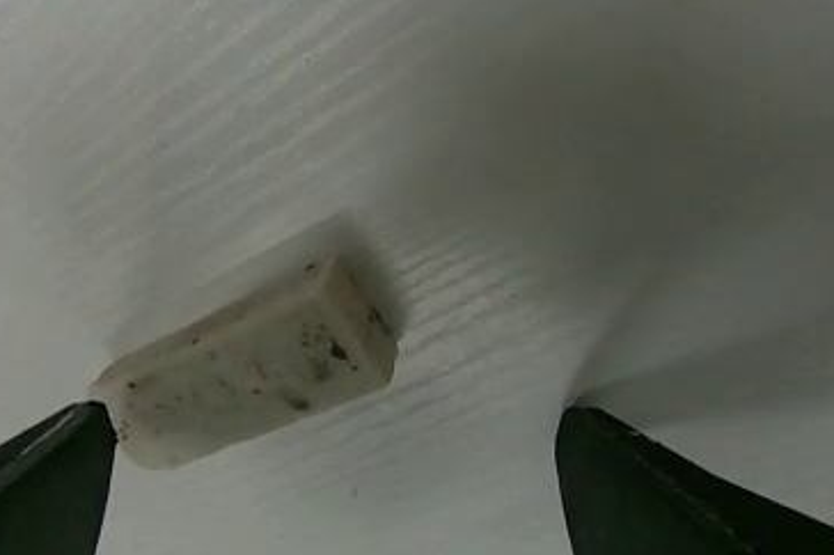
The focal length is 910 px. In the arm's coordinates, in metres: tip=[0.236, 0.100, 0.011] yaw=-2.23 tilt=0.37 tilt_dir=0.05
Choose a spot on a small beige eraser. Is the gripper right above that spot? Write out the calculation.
Small beige eraser: pixel (301, 349)
Where the gripper would land: (345, 393)
Error right in the image ≈ -0.004 m
Error up in the image ≈ 0.016 m
Image right, in the arm's axes = (cos(yaw), sin(yaw)) = (cos(-2.23), sin(-2.23)) = (-0.612, -0.790)
Image up, in the arm's axes = (-sin(yaw), cos(yaw)) = (0.790, -0.612)
Move = error right * image right + error up * image up = -0.004 * (-0.612, -0.790) + 0.016 * (0.790, -0.612) = (0.015, -0.007) m
New position = tip + move = (0.236, 0.100) + (0.015, -0.007) = (0.251, 0.093) m
Distance to move = sqrt(0.015^2 + (-0.007)^2) = 0.017 m
Lined up (within 0.02 m)? 0.017 < 0.02, so yes
